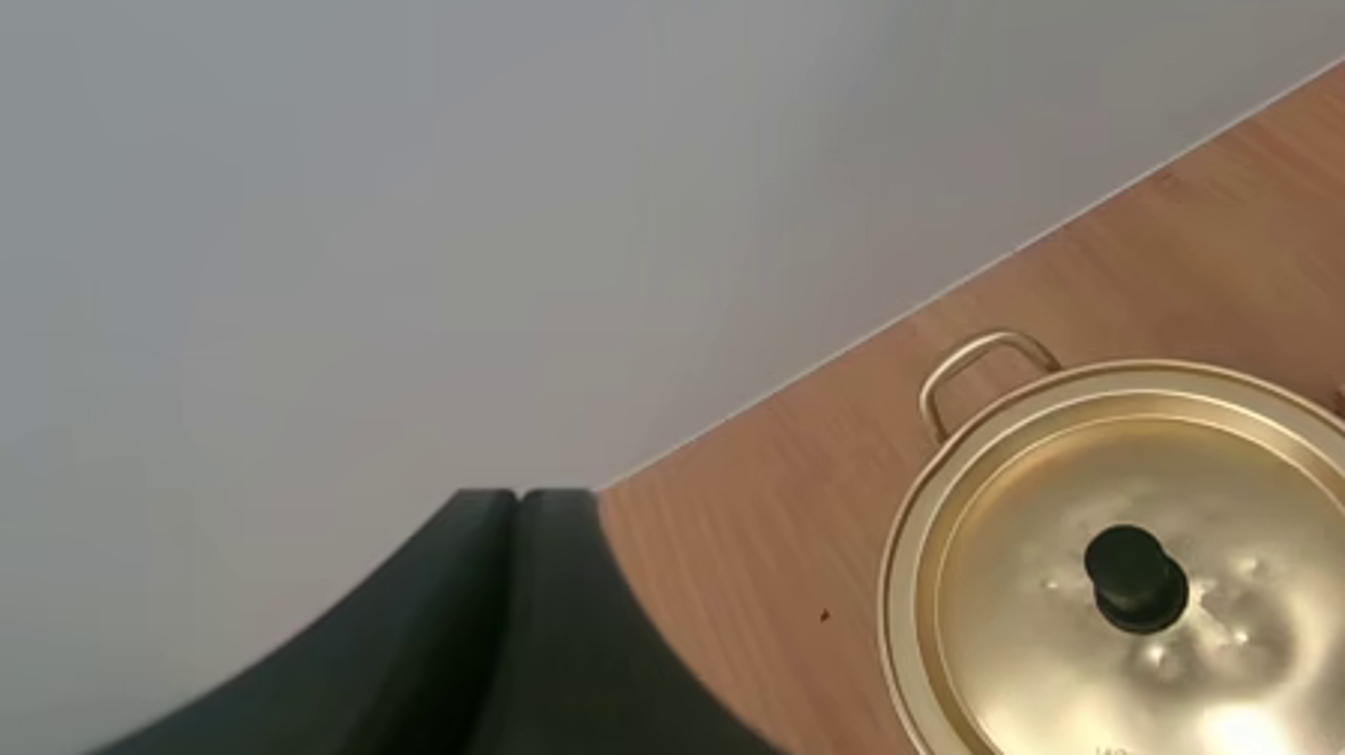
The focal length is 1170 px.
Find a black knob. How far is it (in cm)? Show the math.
Location: (1142, 591)
Endpoints: (1096, 535), (1167, 624)
Size in the image = √((1167 − 1096)² + (624 − 535)²) = 114 px
Physical size ≈ 3.4 cm
Depth = focal length × physical size / size in the image = 1170 × 3.4 / 114 = 34.9 cm
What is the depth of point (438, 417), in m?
0.522
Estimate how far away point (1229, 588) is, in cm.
35.2
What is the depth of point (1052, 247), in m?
0.549
